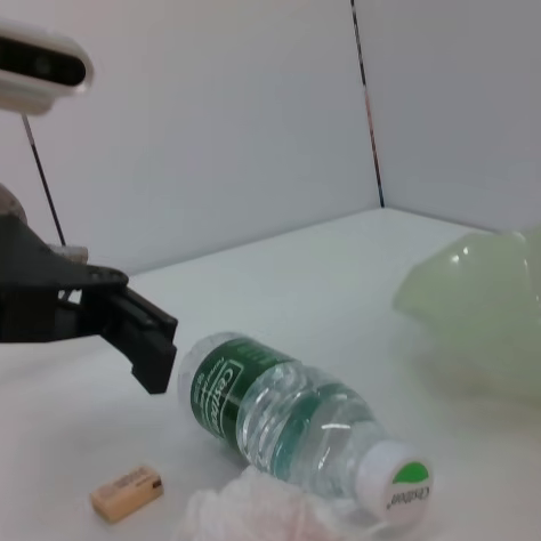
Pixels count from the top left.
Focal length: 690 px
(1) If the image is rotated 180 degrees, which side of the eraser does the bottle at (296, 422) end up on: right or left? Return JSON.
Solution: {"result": "left"}
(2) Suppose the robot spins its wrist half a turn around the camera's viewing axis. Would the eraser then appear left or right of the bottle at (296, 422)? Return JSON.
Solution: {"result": "right"}
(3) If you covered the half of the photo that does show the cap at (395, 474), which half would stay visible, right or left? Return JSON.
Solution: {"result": "left"}
